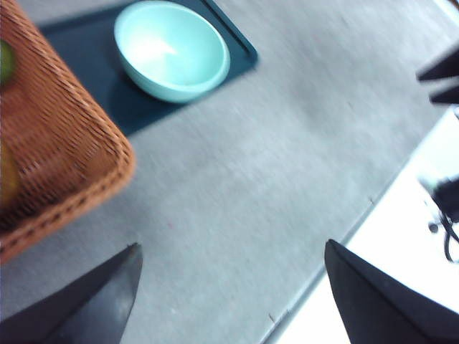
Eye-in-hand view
Identify which of the wicker basket at <74, 158> and the dark tray at <83, 39> is farther from the gripper's fingertips.
the dark tray
Please state how far the mint-green bowl at <174, 54> has to travel left/right, up/down and forward/back, in directions relative to the camera, to get to the dark tray at <83, 39>.
left 9.9 cm, up 0.4 cm and back 3.4 cm
